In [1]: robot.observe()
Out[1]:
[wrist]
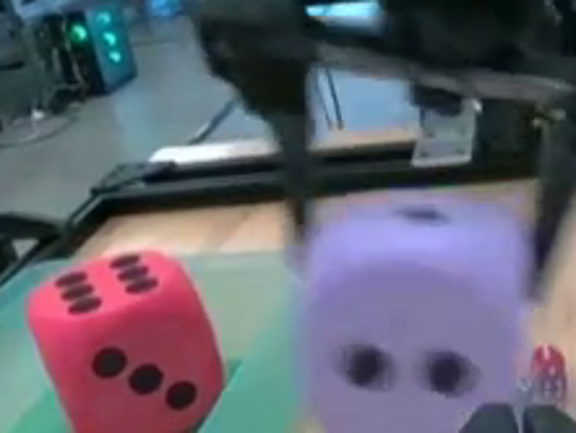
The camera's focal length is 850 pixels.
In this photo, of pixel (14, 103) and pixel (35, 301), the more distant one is pixel (14, 103).
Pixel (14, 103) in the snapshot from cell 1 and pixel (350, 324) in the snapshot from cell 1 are 4677 mm apart.
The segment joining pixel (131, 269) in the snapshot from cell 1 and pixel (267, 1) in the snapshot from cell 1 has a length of 205 mm.
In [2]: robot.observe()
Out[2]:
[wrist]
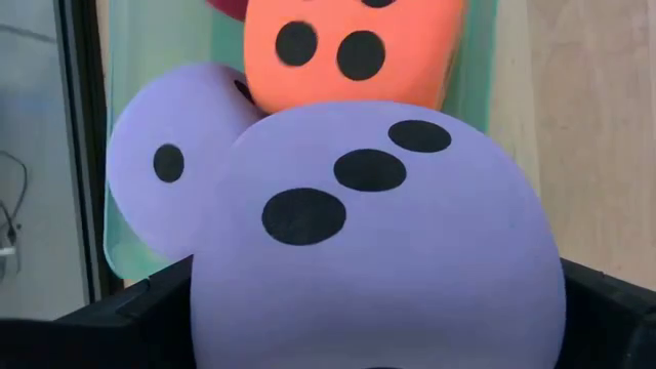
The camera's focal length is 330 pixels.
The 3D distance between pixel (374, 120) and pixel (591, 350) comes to 68 mm.
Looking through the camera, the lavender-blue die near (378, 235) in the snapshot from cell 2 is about 64 mm away.
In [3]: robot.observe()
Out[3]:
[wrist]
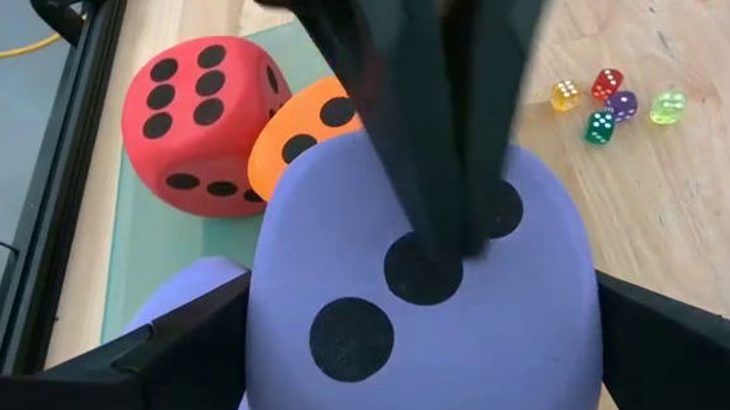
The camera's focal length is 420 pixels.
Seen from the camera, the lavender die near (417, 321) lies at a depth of 77 mm.
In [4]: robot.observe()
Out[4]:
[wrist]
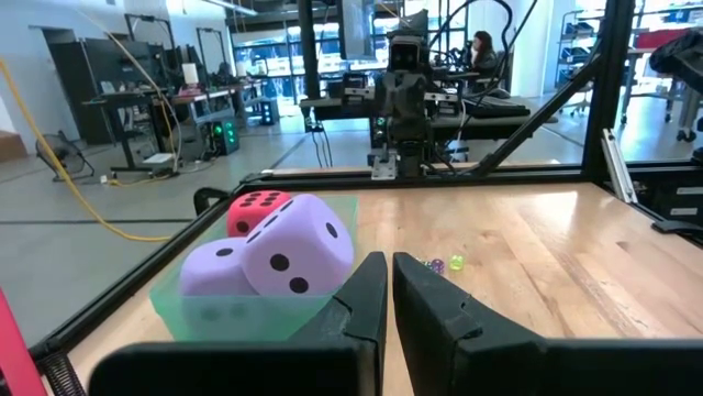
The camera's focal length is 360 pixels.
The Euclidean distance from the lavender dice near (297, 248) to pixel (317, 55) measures 1037 mm.
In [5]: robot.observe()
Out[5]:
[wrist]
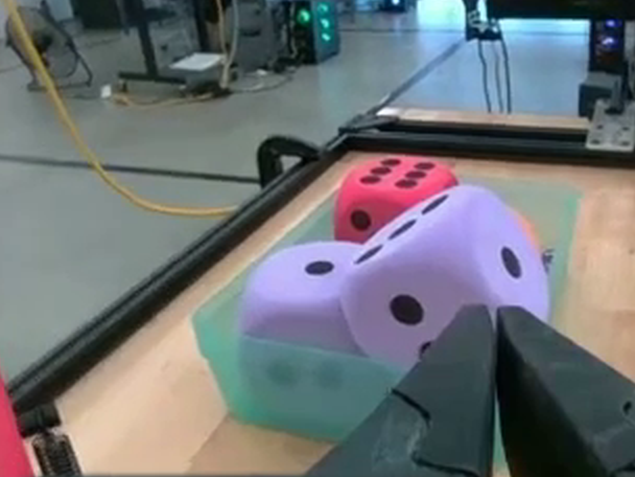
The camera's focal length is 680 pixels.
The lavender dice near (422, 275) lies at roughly 314 mm from the camera.
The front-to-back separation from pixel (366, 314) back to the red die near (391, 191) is 152 mm.
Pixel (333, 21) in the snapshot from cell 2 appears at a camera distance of 105 mm.
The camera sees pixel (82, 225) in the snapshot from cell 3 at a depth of 295 mm.
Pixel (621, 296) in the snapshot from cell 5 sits 477 mm from the camera.
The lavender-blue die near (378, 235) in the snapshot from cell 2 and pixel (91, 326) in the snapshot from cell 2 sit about 49 mm from each other.
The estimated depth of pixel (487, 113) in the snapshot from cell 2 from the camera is 169 mm.
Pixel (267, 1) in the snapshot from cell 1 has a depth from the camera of 302 mm.
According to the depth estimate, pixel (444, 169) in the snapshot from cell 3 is 67 mm from the camera.
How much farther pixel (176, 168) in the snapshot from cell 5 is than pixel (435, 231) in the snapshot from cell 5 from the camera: 2859 mm.
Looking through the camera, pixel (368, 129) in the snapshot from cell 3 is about 78 mm away.
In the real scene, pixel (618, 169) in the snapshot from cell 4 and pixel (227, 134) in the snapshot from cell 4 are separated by 4403 mm, point to point.
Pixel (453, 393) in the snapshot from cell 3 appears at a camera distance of 73 mm.
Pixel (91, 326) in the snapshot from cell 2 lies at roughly 49 mm from the camera.
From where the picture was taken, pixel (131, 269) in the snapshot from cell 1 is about 463 mm away.
